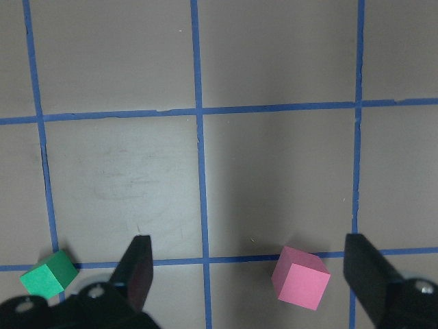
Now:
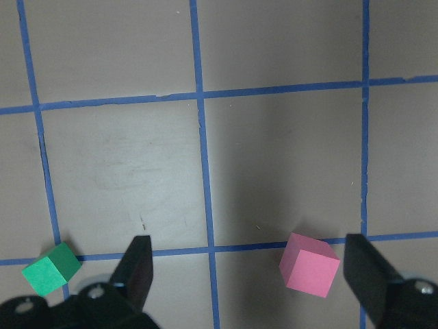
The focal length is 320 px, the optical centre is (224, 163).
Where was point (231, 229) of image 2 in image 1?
[226, 241]
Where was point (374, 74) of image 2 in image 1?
[366, 95]
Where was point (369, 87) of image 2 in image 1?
[362, 108]
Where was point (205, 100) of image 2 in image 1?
[204, 116]
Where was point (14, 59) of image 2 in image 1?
[19, 72]
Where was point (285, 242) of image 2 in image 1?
[277, 255]
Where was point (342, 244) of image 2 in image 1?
[332, 257]
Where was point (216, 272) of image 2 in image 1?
[210, 282]
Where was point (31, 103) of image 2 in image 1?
[34, 114]
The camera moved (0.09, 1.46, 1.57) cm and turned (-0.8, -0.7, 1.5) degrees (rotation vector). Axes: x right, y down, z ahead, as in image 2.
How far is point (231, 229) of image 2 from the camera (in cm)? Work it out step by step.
In image 1: (226, 241)
Lens distortion: small
Corrected for the turn = (226, 241) rotated by (0.8, 0.7, -1.5) degrees = (232, 236)
Disparity in y = 236 − 229 = 7 px, too small to triangulate
Depth by eye ≈ 49.6 cm
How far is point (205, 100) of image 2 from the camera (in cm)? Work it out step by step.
In image 1: (204, 116)
Lens distortion: small
Corrected for the turn = (204, 116) rotated by (0.8, 0.7, -1.5) degrees = (207, 112)
Disparity in y = 112 − 100 = 12 px
Pixels from centre = 112 − 163 = -51 px
Depth = (focal length × move down − pixels from centre × move ahead) / disparity = (320 × 1.46 − (-51) × 1.57) / 12 = (467.2 − (-80.07)) / 12 = 547.27 / 12 = 45.6 cm
